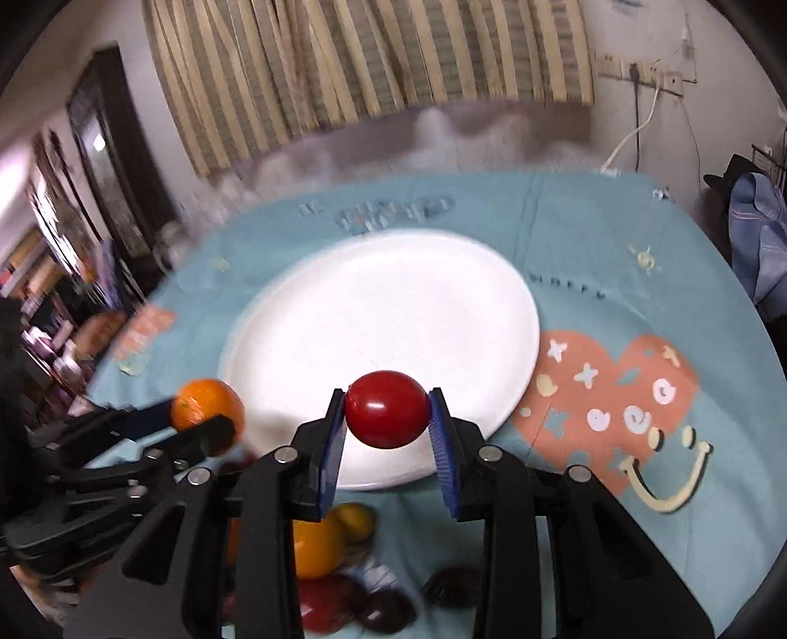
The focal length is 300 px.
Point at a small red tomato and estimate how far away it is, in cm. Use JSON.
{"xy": [386, 407], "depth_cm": 10.5}
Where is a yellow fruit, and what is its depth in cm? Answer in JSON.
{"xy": [356, 517], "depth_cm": 14.3}
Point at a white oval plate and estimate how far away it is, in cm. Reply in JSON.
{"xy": [433, 307], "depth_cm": 26.4}
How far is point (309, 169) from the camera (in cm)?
99.6
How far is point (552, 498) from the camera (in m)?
0.061
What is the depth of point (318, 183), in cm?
103.4
